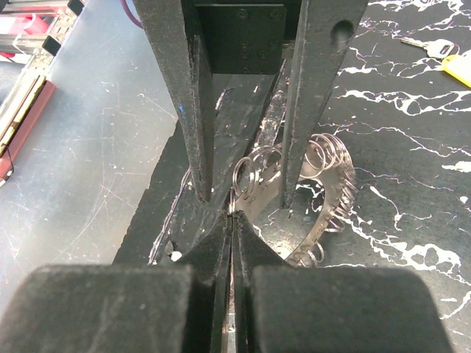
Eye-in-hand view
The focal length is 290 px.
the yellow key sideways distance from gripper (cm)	right by 23.5
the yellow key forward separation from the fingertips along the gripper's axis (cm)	20.5
